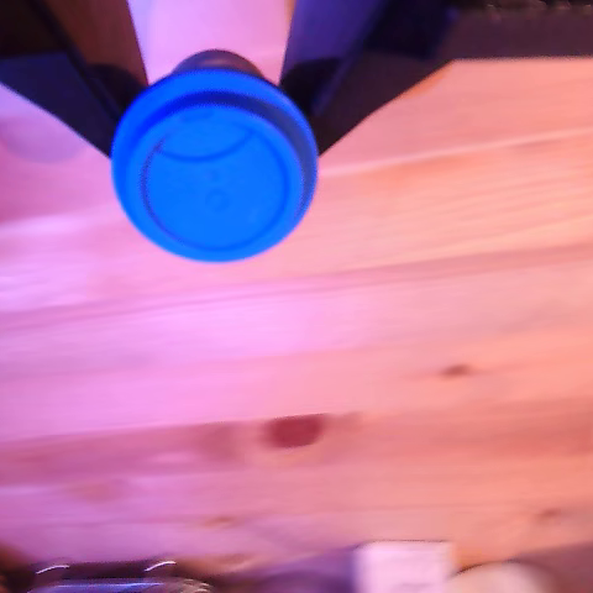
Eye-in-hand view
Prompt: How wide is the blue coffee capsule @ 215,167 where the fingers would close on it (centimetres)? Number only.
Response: 3.1

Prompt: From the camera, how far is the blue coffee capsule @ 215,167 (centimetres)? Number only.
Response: 8.5

